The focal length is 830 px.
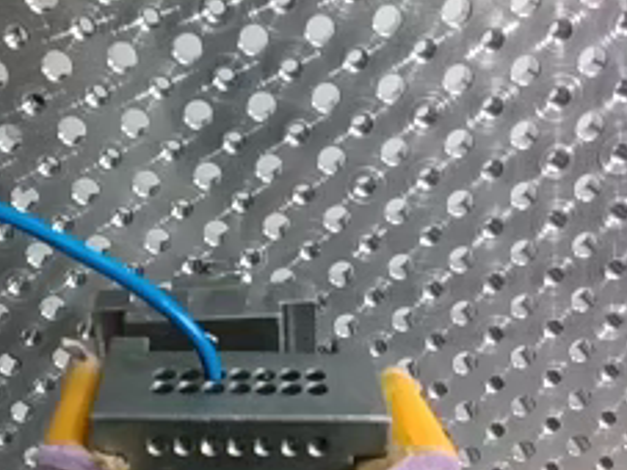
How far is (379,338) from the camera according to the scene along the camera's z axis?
292 mm

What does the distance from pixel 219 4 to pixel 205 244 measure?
7.6 centimetres

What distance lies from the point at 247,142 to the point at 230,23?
36 mm

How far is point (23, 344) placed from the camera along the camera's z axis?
0.921 feet

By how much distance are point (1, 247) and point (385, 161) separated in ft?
0.42

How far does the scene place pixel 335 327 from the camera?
28.9cm

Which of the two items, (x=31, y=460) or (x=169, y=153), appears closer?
(x=169, y=153)

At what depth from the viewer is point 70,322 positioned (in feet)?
0.92

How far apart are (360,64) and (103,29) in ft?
0.26

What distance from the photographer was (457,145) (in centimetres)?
26.9

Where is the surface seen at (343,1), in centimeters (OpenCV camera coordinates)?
(0.9, -6.8, 24.8)

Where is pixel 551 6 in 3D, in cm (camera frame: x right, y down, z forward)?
(6.8, -6.6, 25.4)

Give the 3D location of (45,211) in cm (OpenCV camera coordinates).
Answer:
(-8.7, -0.8, 26.4)

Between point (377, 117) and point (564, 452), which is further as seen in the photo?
point (564, 452)

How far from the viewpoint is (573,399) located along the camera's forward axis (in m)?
0.31

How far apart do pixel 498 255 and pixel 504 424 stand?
0.07m

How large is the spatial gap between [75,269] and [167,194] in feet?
0.14

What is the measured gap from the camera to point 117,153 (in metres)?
0.26

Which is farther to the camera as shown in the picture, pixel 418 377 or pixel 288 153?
pixel 418 377

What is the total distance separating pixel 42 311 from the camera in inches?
10.95

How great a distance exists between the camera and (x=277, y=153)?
0.26 metres
